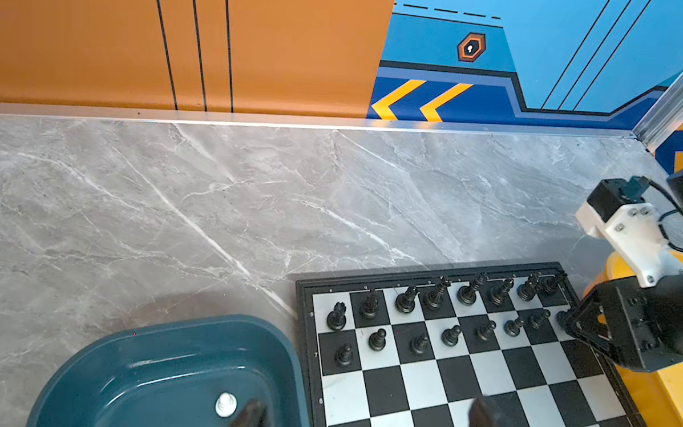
Question: Let me know the depth of the teal tray seen at (167,333). Reply in plain English.
Answer: Estimated at 29.4 cm.

Question: How far into the scene is the point at (356,278), counting from the camera? Reply in plain English.
Answer: Around 39.1 cm.

Question: From the camera's point of view, which is nearer: the point at (641,326) or the point at (569,150)? Reply in plain English.
Answer: The point at (641,326), by the look of it.

